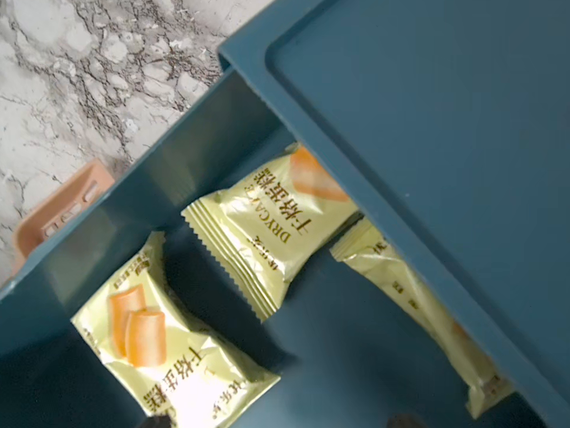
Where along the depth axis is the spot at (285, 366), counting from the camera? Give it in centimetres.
16.3 centimetres from the camera.
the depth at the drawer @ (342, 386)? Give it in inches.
6.3 inches or so.
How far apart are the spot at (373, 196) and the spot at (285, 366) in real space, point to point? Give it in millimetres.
I get 92 millimetres.
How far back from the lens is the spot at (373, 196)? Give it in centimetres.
It's roughly 10.0 centimetres from the lens.
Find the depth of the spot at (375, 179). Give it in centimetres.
Depth: 10.2 centimetres.
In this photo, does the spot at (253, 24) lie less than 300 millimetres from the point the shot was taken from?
Yes.
